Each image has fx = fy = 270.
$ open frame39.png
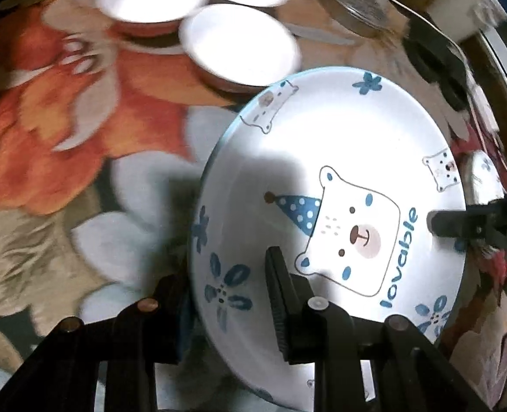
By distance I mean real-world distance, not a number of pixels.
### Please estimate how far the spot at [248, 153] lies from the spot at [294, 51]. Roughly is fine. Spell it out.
seventeen centimetres

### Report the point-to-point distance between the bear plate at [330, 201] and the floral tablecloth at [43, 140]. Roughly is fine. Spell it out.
twenty-four centimetres

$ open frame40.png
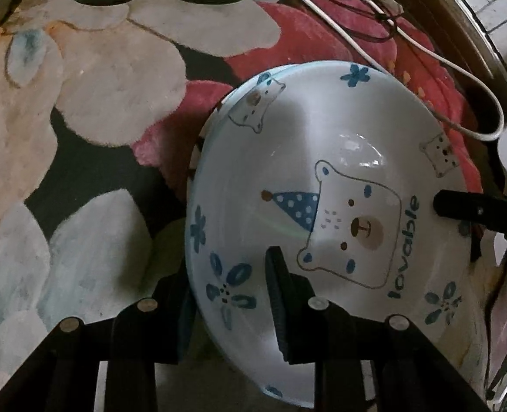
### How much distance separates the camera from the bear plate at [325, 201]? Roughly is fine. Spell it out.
fourteen centimetres

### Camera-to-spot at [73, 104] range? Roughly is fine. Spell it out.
sixteen centimetres

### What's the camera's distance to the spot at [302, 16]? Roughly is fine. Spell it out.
twenty-four centimetres

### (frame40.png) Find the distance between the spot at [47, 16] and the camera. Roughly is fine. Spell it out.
fifteen centimetres

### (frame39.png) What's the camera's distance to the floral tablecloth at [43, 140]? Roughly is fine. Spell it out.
eighteen centimetres

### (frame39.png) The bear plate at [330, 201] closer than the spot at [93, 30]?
yes

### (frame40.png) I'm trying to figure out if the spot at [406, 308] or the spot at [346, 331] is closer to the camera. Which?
the spot at [346, 331]

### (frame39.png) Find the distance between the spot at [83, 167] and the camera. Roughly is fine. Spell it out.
nineteen centimetres

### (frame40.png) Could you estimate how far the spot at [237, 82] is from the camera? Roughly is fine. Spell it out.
twenty centimetres

